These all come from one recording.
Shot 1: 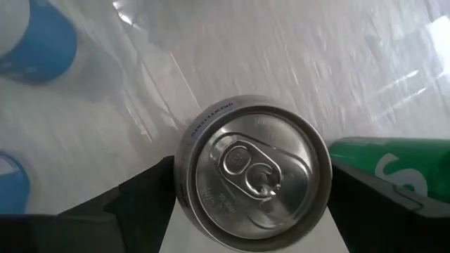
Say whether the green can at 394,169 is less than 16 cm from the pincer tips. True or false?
true
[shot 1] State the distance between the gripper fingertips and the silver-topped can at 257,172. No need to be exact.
The separation between the fingertips and the silver-topped can at 257,172 measures 2 cm.
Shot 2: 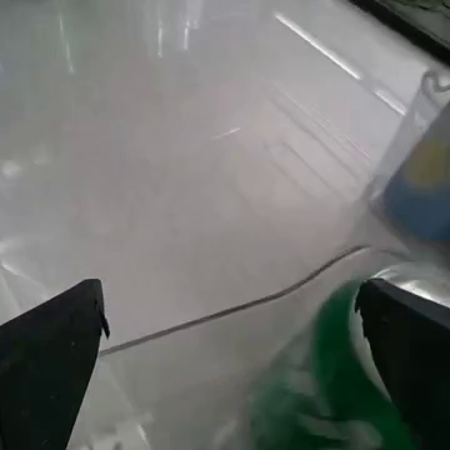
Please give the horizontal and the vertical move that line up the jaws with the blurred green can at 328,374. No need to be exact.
In the wrist camera view, aligning the jaws with the blurred green can at 328,374 takes a move of 3 cm right and 4 cm down.
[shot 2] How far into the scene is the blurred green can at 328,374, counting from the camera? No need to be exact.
From the lens, the blurred green can at 328,374 is about 14 cm away.
